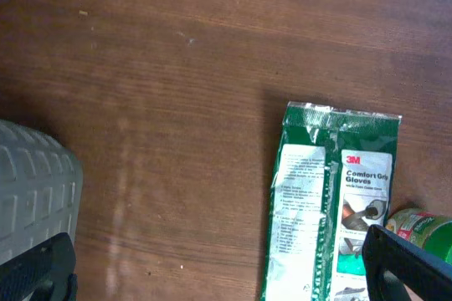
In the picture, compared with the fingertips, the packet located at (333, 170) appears higher.
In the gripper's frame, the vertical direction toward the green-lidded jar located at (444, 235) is down.
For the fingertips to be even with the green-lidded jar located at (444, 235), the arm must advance 106 mm.
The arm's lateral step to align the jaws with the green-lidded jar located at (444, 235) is 201 mm to the right.
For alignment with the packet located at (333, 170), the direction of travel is right.
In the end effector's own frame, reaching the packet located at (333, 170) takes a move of 132 mm to the right, 76 mm down and 184 mm forward.
